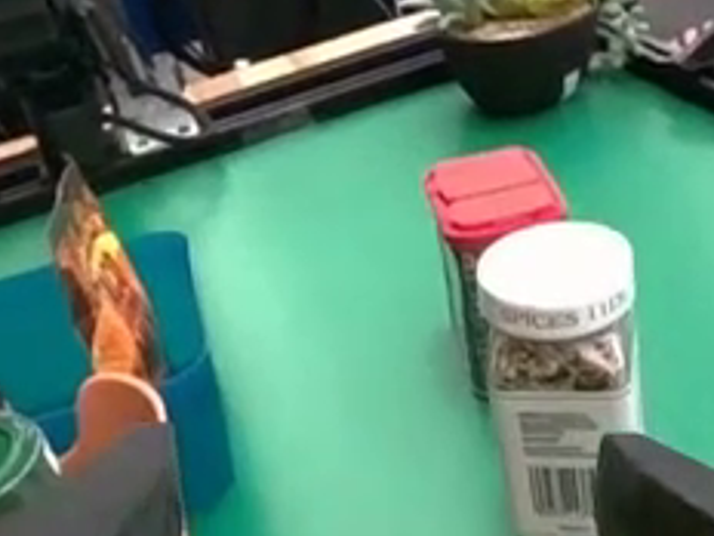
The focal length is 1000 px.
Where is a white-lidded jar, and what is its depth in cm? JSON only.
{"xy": [552, 275], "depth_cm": 28.8}
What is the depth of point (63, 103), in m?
0.686
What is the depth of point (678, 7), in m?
3.322
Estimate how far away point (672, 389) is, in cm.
40.1
